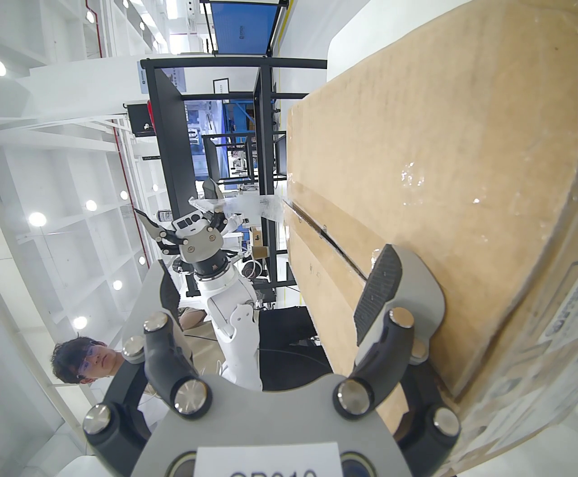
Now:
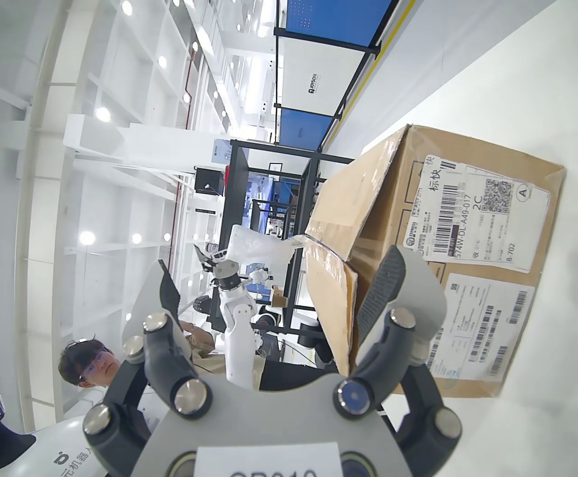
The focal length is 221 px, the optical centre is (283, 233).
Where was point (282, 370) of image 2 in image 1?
[277, 318]
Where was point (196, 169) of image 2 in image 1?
[126, 107]
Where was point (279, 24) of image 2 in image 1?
out of view
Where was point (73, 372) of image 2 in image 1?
[69, 374]
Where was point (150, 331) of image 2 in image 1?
on the gripper
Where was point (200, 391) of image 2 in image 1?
on the gripper
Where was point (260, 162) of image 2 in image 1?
[201, 82]
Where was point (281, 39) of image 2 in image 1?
out of view
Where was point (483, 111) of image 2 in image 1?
out of view
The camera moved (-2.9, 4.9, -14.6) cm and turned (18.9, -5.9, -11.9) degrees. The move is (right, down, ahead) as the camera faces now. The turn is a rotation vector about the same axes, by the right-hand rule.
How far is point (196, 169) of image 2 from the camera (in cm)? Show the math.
In image 1: (126, 107)
Lens distortion: too large to triangulate
Depth by eye ≈ 352.8 cm
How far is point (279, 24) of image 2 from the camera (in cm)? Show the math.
In image 1: out of view, so can't triangulate
Depth by eye ≈ 182.3 cm
